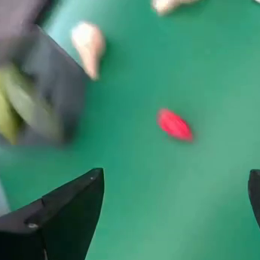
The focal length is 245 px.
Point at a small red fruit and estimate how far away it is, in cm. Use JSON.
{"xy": [175, 123], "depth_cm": 25.8}
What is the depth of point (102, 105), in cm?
32.6
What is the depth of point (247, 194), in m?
0.23
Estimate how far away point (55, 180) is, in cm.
33.2
